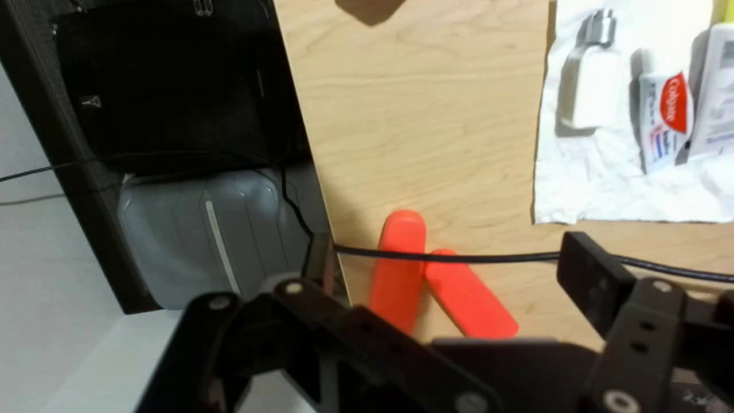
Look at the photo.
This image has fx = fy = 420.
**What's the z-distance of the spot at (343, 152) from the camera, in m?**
About 0.334m.

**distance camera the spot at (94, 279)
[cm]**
Looks like 109.5cm.

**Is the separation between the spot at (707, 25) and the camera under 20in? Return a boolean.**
true

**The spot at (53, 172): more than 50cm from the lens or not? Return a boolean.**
true

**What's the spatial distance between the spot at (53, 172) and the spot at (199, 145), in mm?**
Around 457mm, point to point.

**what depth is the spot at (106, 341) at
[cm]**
Roughly 108.0cm from the viewpoint.

